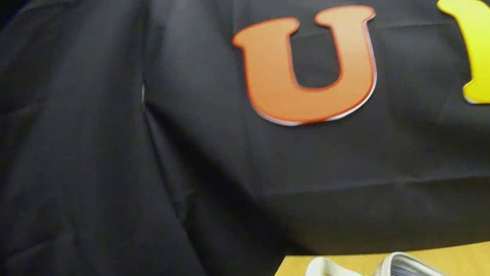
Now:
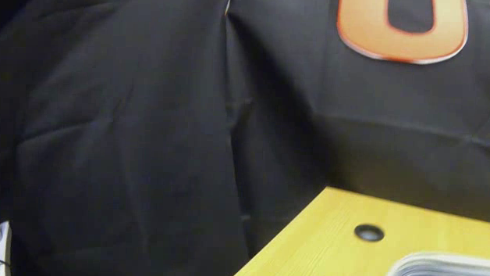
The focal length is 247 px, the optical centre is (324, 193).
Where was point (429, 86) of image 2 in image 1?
[350, 140]
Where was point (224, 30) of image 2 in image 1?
[146, 121]
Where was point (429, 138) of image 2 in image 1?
[364, 190]
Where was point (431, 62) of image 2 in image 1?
[347, 114]
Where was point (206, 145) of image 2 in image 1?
[165, 240]
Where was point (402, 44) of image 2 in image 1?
[314, 103]
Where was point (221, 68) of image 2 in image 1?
[155, 163]
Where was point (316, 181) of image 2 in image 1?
[274, 249]
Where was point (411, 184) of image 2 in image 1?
[361, 235]
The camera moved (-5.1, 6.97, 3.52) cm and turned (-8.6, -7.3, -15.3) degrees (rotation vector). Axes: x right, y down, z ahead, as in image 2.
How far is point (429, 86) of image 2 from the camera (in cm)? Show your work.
Same point in image 1: (350, 140)
Lens distortion: too large to triangulate
Depth by eye ≈ 38.6 cm
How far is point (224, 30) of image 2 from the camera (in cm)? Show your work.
Same point in image 1: (146, 121)
Lens distortion: too large to triangulate
Depth by eye ≈ 39.4 cm
